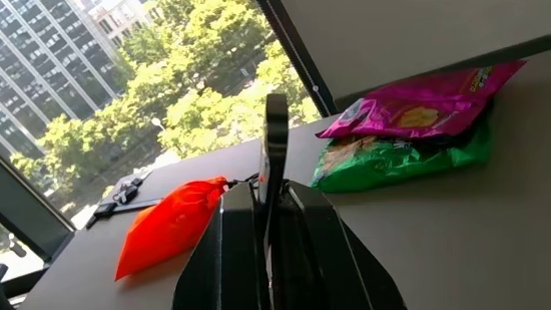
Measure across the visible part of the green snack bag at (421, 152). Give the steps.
Physical size ≈ 17.9 cm
Edges: (315, 169), (488, 142)
Apparent size = √((488 - 315)² + (169 - 142)²) = 175 px
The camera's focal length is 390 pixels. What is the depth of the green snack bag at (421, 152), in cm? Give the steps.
Distance from the camera = focal length × physical size / apparent size = 390 × 17.9 / 175 = 39.9 cm
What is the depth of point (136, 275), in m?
0.563
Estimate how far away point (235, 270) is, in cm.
6.3
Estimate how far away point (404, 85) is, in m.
0.492
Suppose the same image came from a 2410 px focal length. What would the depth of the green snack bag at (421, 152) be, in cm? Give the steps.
Distance from the camera = focal length × physical size / apparent size = 2410 × 17.9 / 175 = 246.5 cm
